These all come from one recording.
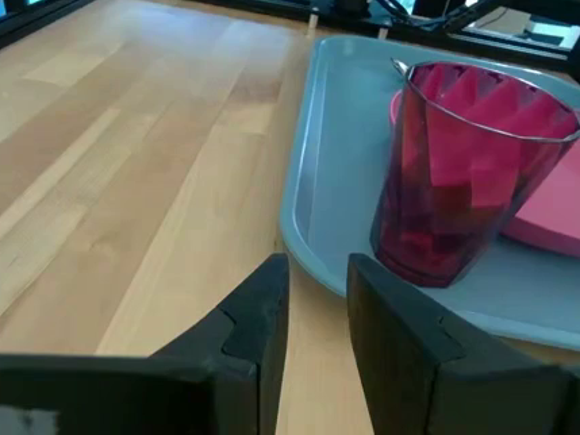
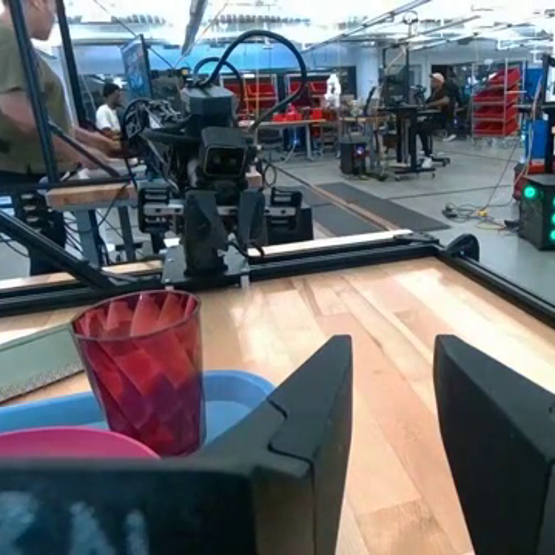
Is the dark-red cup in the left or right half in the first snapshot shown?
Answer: right
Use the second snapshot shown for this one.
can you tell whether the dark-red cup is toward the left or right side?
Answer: left
